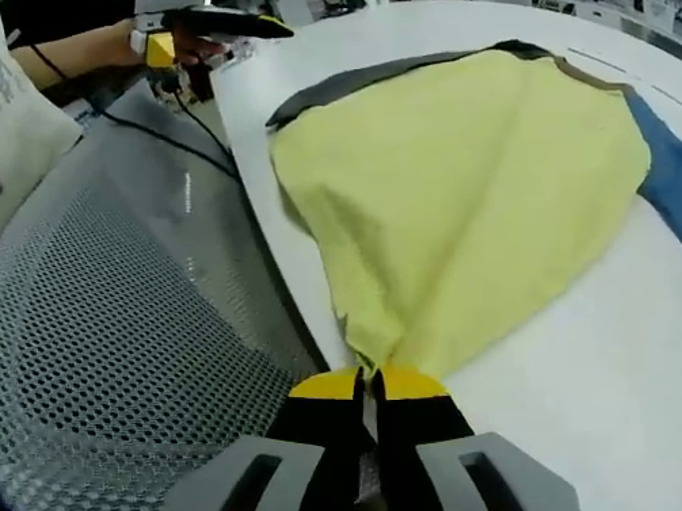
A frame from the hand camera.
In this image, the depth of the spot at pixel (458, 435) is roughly 59mm.
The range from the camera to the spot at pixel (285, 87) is 446mm.
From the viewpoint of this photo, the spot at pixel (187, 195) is 255mm away.
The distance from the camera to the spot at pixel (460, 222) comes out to 152mm.
